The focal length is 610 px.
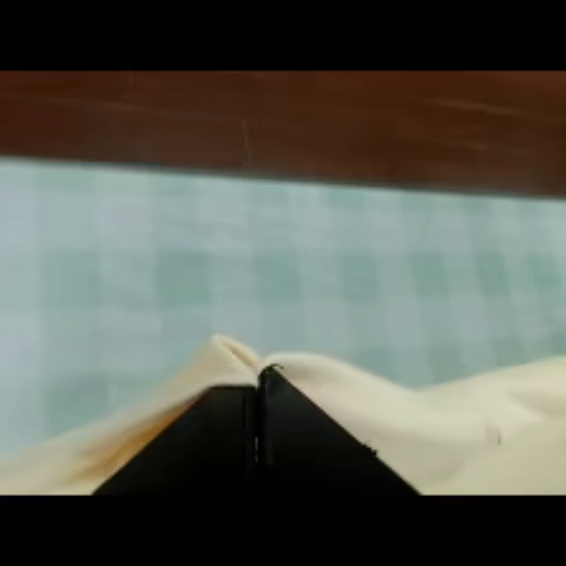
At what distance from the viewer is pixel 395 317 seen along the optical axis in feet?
1.66

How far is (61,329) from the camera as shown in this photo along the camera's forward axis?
38.1 centimetres

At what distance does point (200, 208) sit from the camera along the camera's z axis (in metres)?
0.45

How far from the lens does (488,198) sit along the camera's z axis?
60.0cm

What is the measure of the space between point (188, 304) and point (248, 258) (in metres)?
0.06

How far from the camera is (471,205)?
0.59 meters

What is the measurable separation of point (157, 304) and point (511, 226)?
1.244 feet

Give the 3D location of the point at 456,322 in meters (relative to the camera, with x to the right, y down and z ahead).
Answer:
(0.170, 0.026, 0.535)

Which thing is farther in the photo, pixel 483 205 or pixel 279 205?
pixel 483 205

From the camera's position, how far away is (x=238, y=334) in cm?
43.5

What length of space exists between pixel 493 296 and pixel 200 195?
0.29m

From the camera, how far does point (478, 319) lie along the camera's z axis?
0.55 metres

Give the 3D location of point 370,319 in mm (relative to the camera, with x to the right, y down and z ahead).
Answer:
(86, 22, 493)

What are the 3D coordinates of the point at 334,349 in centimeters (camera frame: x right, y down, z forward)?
(5.5, 4.4, 46.9)

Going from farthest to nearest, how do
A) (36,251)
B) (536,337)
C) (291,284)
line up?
(536,337) → (291,284) → (36,251)

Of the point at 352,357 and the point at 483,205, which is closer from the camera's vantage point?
the point at 352,357

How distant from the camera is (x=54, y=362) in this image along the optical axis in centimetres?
37.3

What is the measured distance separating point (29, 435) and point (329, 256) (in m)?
0.26

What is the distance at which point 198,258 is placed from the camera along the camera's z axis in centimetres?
43.8

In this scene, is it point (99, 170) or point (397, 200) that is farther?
point (397, 200)

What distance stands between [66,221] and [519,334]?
1.357 ft

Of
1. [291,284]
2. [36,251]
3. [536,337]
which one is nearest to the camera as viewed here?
[36,251]

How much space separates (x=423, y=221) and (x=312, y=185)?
0.12 m
